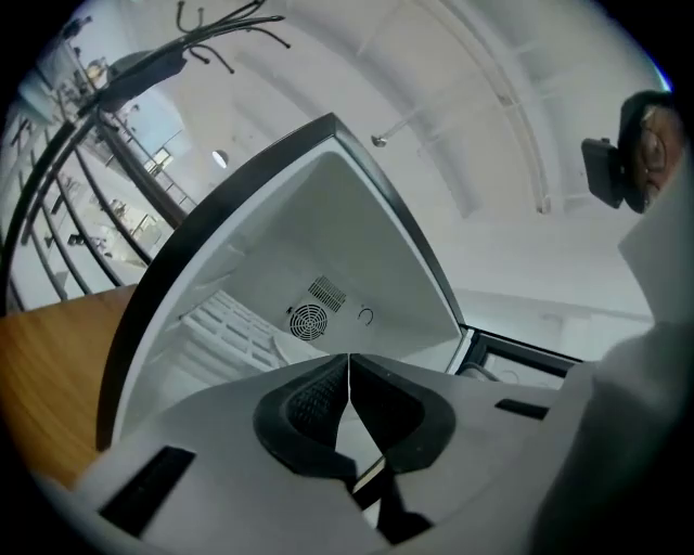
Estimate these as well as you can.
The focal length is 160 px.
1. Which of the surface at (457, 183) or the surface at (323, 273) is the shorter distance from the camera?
the surface at (323, 273)
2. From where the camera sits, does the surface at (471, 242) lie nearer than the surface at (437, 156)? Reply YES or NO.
NO
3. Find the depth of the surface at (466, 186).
about 8.3 feet
